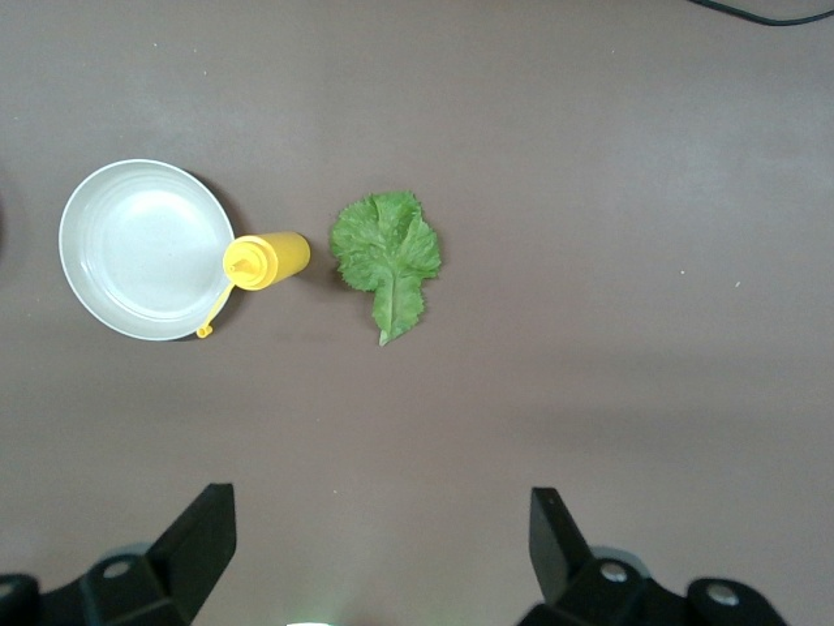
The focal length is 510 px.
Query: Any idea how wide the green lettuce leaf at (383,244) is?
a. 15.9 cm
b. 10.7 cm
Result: b. 10.7 cm
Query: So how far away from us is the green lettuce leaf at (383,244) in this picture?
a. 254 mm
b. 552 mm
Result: b. 552 mm
